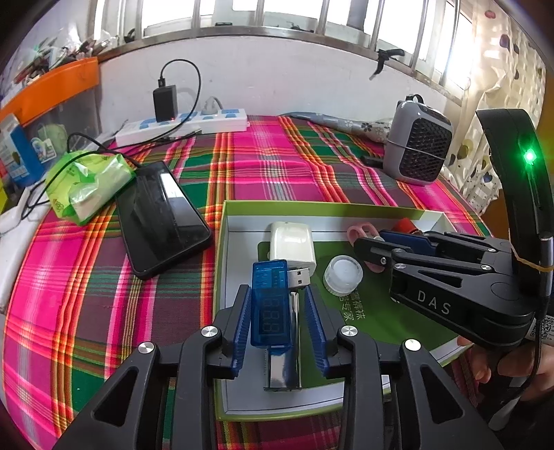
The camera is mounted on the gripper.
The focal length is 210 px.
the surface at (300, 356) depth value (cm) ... 11
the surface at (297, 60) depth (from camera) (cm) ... 35
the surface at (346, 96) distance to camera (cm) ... 42
